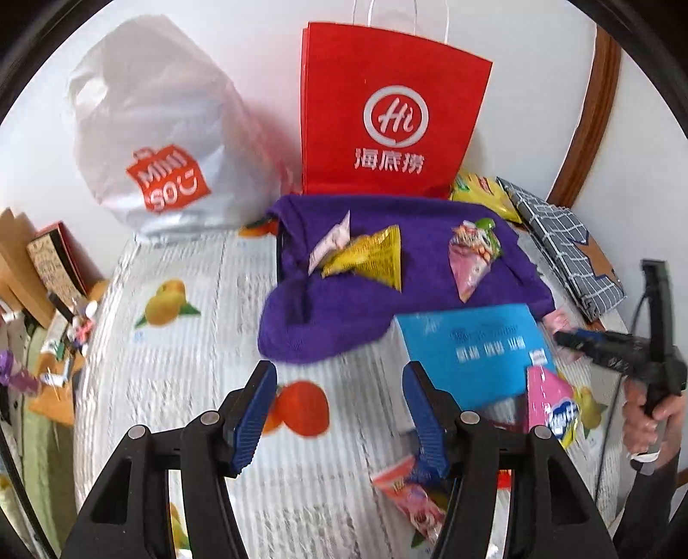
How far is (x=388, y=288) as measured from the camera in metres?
0.290

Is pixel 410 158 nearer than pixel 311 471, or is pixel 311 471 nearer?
pixel 311 471

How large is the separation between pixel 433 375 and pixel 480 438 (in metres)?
0.113

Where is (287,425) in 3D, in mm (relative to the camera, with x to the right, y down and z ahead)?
(-42, 104, 198)

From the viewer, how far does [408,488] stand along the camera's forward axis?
15.7 centimetres

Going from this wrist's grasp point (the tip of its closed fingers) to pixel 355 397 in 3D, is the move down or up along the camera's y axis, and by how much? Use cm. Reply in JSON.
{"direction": "down", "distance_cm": 5.1}

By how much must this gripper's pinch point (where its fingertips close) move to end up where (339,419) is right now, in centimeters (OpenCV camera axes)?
(0.0, 6.6, 7.5)

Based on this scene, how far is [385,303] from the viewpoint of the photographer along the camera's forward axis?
0.277m

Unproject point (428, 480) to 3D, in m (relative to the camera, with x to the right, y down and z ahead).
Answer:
(0.066, 0.136, 0.155)

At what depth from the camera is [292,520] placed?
14.7cm

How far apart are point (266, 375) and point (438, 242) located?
32.0 centimetres

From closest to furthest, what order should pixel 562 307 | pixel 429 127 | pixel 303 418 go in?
1. pixel 303 418
2. pixel 429 127
3. pixel 562 307

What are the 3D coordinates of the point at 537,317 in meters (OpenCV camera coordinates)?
(0.257, 0.025, 0.273)

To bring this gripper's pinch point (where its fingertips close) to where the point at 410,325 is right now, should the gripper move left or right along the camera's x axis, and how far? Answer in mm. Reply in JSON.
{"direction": "right", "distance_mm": 55}

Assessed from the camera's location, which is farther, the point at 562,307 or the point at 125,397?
the point at 562,307

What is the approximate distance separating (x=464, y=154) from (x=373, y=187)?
0.145 m

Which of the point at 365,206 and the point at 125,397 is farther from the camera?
the point at 365,206

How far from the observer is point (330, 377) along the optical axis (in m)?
0.227

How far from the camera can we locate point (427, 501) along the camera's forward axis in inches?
5.70

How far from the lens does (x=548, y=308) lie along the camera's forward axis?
10.42 inches

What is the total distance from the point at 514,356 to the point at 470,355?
4.8 cm

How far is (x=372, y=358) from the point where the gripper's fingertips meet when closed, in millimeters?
117

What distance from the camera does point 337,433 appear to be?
0.649 ft

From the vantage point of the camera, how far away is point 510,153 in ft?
1.419

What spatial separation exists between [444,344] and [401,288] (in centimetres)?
11.5

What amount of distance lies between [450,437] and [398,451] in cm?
14.9

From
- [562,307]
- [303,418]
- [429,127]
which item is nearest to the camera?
[303,418]
